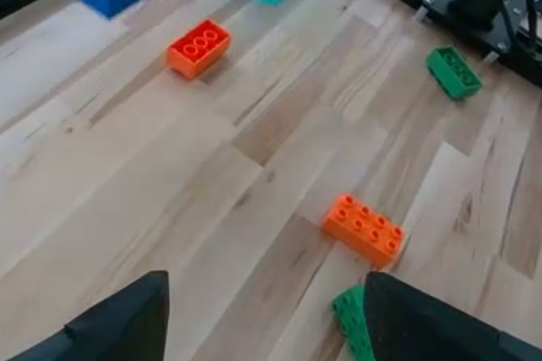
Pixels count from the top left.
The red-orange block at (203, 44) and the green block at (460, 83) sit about 291 mm from each other.
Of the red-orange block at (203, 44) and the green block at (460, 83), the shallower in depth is the red-orange block.
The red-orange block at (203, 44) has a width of 35 mm.
